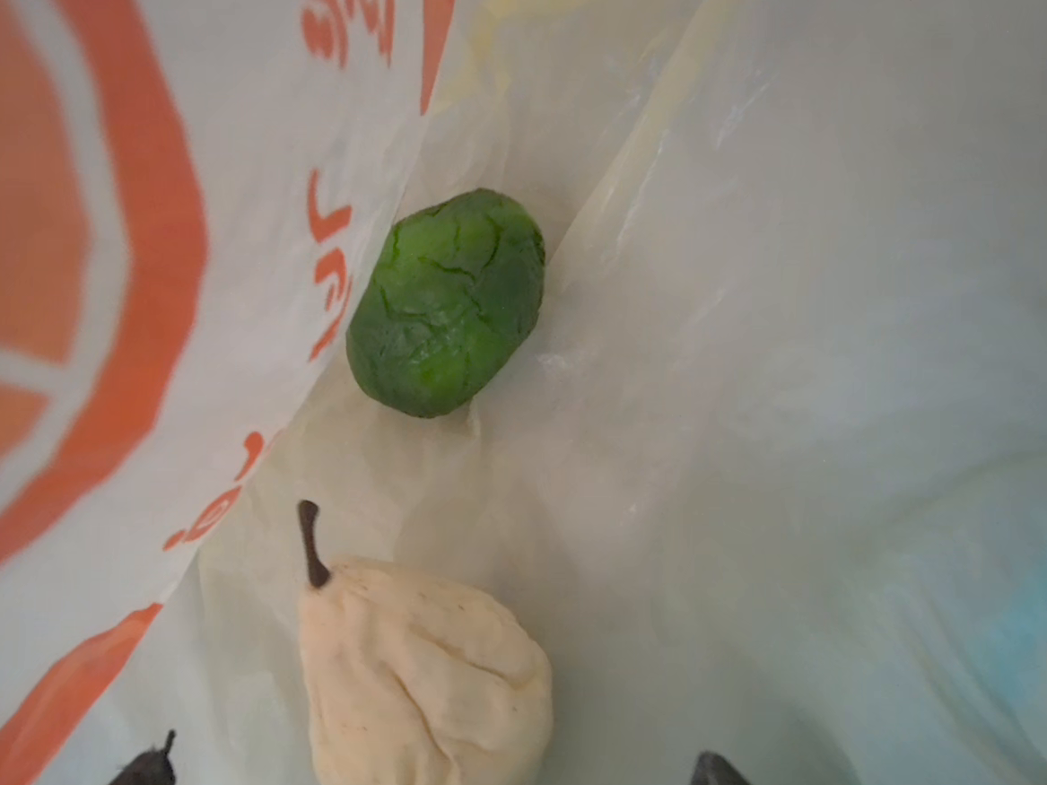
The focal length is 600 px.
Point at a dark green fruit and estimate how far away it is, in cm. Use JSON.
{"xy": [449, 303], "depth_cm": 20.2}
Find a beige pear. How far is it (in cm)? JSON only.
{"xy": [423, 704], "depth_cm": 18.0}
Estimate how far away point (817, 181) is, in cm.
19.9
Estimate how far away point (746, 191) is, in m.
0.21
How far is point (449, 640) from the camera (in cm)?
18.6
